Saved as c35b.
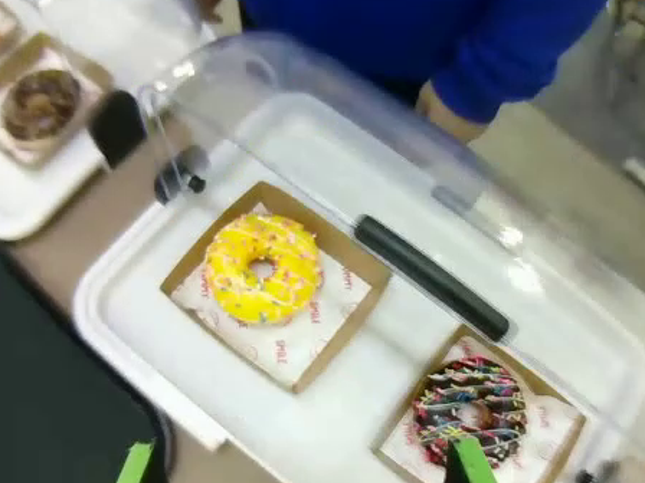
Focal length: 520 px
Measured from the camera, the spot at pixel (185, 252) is 44.6 cm away.
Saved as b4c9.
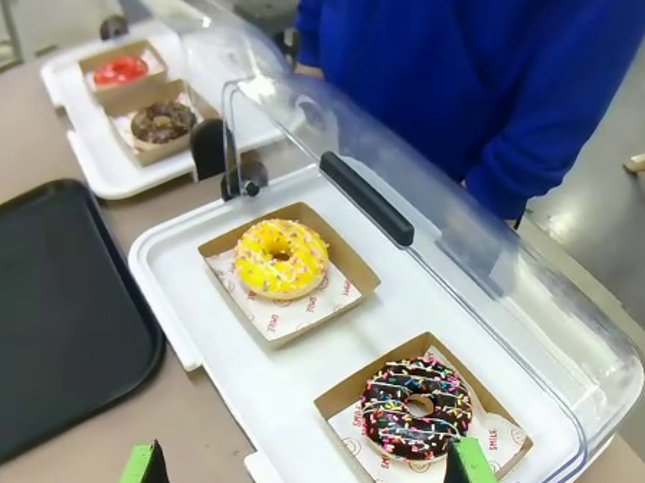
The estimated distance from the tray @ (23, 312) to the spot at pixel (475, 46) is 56.8 cm.
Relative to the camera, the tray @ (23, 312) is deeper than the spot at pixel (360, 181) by 15.4 cm.
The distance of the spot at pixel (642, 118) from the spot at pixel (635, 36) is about 273.7 cm.
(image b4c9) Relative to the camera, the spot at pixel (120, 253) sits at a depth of 55.1 cm.
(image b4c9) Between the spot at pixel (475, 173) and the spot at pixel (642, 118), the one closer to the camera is the spot at pixel (475, 173).
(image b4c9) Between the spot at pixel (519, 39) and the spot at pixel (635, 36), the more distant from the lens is the spot at pixel (519, 39).
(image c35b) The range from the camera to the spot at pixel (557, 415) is 39.0 cm.
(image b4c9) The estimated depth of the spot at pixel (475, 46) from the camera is 52.5 cm.
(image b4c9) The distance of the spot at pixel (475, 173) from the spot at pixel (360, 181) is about 33.7 cm.
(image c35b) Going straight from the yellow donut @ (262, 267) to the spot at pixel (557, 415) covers 28.2 cm.
